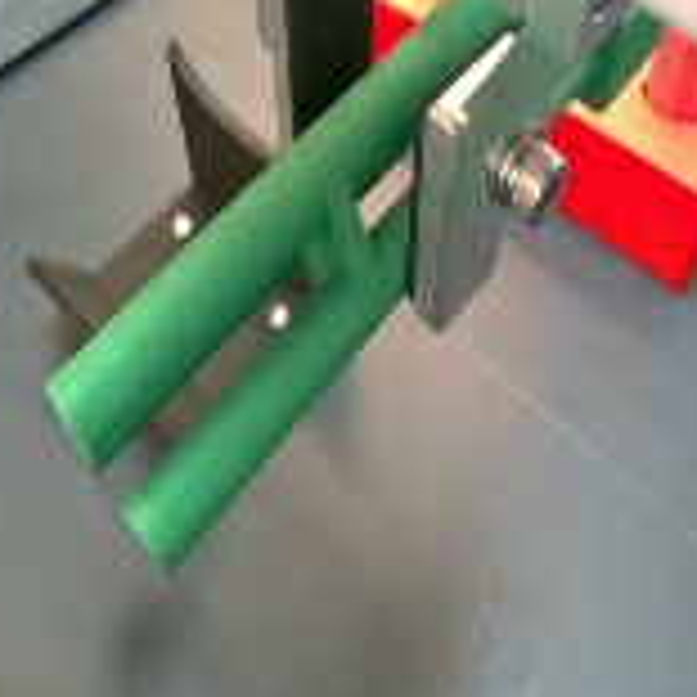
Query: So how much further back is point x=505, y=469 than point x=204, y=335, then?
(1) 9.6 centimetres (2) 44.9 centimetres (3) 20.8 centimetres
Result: (3)
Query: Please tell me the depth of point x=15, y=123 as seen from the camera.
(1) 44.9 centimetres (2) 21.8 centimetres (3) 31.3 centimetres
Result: (1)
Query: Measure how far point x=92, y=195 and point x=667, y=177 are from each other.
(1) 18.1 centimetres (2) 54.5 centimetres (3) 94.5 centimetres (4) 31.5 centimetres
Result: (4)
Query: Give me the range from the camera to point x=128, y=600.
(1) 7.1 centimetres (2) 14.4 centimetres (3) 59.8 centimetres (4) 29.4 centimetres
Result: (4)
